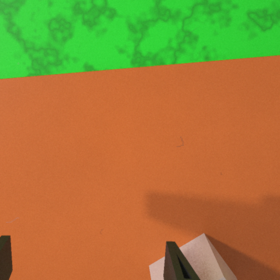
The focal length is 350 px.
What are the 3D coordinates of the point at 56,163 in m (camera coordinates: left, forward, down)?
(0.049, 0.203, 0.013)

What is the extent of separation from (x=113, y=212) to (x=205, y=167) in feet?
0.200

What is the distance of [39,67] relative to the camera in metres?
0.188

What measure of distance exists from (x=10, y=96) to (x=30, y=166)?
4.2 centimetres

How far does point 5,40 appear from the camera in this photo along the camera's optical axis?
18.2 centimetres

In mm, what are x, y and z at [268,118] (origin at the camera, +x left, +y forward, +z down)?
(-71, 205, -12)

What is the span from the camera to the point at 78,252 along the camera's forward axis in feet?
0.728

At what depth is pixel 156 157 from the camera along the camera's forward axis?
206 millimetres

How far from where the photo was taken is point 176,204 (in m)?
0.217

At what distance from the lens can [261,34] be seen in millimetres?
193

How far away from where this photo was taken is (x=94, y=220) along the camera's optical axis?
0.708 feet

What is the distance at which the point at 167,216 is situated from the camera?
219 mm

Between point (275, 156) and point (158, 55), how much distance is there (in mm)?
90

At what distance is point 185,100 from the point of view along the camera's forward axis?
0.198 m

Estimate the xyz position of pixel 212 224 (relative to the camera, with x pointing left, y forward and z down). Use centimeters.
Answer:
(-4.4, 22.3, 5.2)
